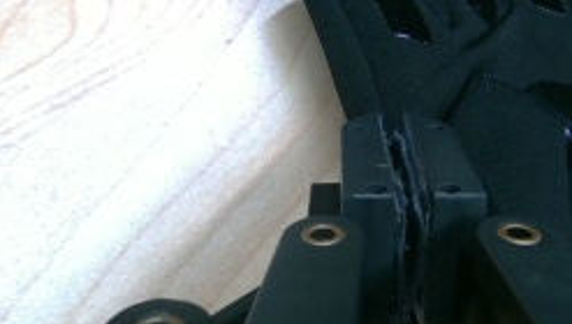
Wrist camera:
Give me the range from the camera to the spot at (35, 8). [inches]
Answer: 5.1 in
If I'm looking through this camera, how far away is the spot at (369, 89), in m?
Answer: 0.114 m
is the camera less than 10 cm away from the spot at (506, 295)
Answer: Yes
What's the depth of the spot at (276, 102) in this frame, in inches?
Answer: 5.1 in
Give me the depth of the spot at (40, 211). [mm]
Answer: 112 mm
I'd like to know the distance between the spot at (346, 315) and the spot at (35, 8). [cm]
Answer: 11.1 cm
